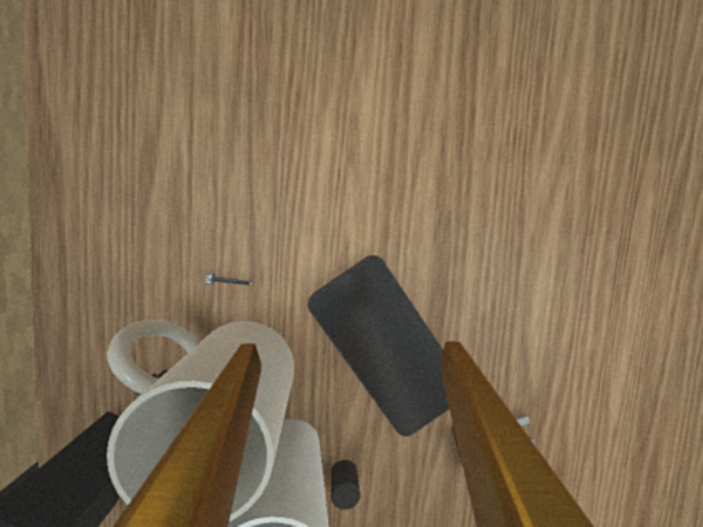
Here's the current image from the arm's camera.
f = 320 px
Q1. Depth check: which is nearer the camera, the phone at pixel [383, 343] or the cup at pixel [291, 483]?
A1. cup

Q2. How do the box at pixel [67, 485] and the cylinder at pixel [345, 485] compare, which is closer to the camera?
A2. box

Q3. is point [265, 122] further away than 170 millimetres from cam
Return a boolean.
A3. true

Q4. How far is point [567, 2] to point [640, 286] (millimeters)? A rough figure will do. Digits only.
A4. 239

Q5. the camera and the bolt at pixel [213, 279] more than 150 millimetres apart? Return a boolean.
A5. true

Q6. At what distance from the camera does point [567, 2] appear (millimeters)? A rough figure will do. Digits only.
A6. 250

